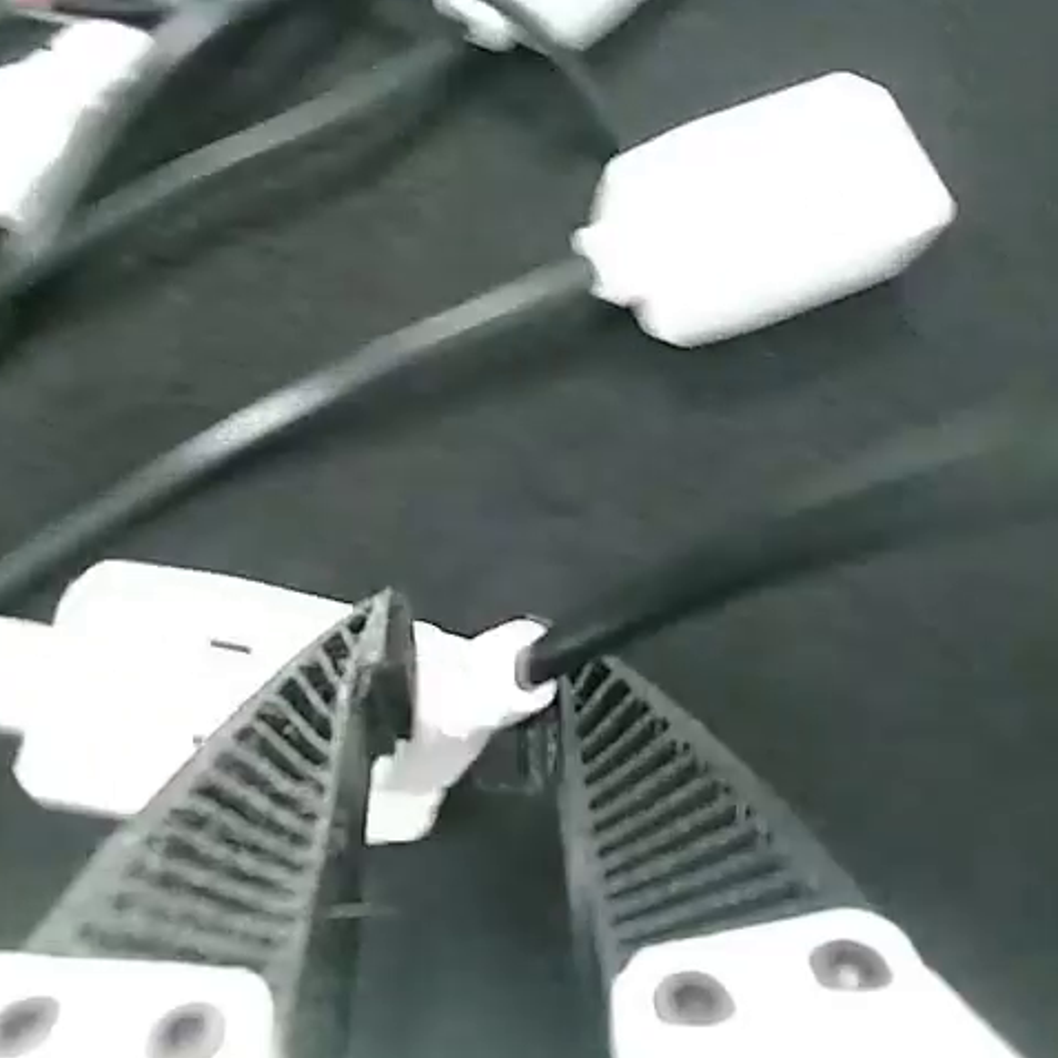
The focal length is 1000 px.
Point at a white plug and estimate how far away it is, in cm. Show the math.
Position in the image: (781, 202)
Edge pixels: (594, 272), (923, 152)
Size in the image = √((923 - 594)² + (272 - 152)²) = 350 px
Actual size ≈ 5.4 cm
Distance = focal length · actual size / size in the image = 1000 · 5.4 / 350 = 15.4 cm
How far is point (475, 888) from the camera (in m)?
0.142
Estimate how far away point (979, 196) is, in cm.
17.8
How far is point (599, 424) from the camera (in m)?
0.160
